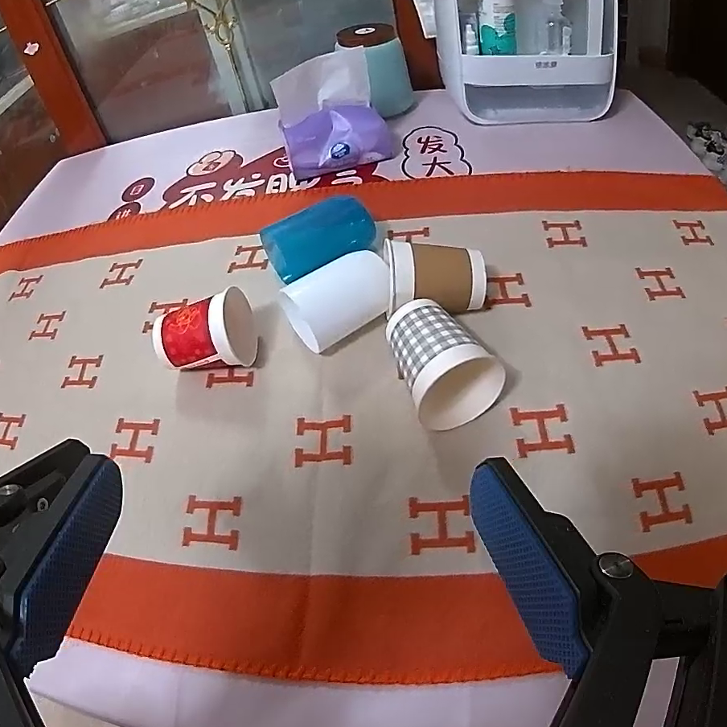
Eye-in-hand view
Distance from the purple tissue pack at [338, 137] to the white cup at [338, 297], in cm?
Straight line: 29.8 centimeters.
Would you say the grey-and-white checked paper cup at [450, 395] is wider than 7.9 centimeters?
no
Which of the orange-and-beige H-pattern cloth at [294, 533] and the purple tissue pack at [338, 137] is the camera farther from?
Farther: the purple tissue pack
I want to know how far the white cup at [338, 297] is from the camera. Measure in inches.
Roughly 16.9 inches from the viewpoint.
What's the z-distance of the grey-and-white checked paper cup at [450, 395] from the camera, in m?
The camera is 0.385 meters from the grey-and-white checked paper cup at [450, 395].
